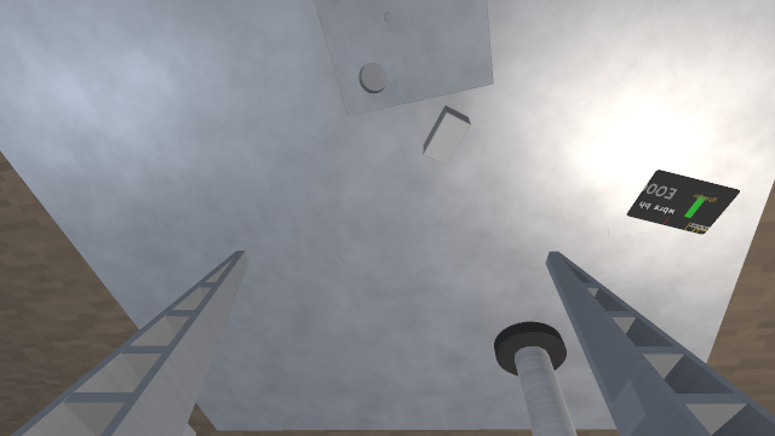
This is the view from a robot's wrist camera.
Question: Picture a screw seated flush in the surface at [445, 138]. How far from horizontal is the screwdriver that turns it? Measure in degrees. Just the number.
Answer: 90

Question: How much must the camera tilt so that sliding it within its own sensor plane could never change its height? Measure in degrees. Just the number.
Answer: 31

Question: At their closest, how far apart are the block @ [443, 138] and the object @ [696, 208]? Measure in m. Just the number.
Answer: 0.192

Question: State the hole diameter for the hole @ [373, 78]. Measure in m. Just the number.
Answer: 0.026

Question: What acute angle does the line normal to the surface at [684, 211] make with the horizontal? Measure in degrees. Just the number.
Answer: 90

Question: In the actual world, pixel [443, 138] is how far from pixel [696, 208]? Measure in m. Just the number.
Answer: 0.274

